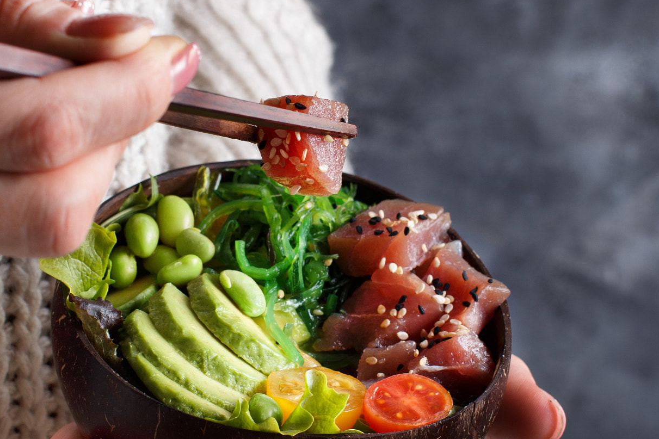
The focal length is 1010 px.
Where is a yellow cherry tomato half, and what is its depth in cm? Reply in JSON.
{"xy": [296, 390], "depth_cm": 30.2}
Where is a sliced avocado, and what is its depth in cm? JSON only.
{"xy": [175, 362], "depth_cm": 30.2}
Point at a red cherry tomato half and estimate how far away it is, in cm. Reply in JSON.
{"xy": [405, 403], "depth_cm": 30.0}
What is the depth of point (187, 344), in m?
0.309
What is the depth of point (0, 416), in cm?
36.4
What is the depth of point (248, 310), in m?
0.326
